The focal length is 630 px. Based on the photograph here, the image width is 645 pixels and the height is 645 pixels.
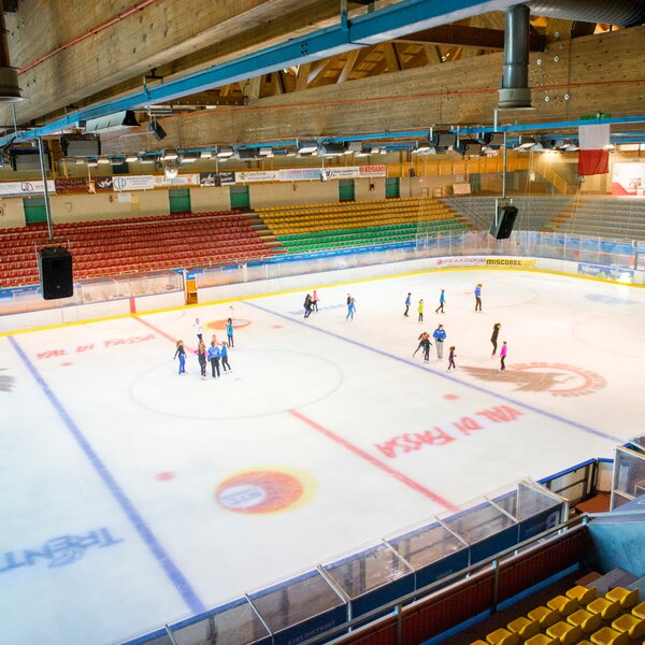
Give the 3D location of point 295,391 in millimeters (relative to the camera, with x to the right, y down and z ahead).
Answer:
(-654, 1655, 15086)

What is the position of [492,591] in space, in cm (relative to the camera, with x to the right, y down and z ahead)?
(182, 288, 677)

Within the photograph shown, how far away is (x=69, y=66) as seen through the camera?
751 cm

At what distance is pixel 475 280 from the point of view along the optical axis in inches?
1134

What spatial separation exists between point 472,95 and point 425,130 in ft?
19.3

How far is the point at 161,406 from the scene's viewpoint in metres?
14.3

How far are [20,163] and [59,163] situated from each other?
65.4ft

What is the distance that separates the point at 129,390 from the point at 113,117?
8.37m

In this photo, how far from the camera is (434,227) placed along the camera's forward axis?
3594 centimetres

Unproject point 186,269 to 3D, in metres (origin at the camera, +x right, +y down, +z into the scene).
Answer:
(-5.57, -2.18, 25.91)

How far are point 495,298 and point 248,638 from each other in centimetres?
2087

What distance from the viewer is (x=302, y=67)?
14.1 metres

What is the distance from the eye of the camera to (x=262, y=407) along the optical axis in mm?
14117

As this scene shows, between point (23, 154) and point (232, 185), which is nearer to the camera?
point (23, 154)

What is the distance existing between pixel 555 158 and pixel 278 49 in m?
40.7

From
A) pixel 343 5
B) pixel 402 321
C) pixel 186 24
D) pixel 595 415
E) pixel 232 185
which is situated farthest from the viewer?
pixel 232 185

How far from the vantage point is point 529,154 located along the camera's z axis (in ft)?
143

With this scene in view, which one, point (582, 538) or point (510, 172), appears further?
point (510, 172)

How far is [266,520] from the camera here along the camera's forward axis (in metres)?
9.62

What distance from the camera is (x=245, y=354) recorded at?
60.1ft

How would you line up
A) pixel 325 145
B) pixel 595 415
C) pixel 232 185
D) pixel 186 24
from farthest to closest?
pixel 232 185 → pixel 325 145 → pixel 595 415 → pixel 186 24

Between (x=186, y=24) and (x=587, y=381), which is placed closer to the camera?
(x=186, y=24)

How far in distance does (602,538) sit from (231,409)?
8578 millimetres
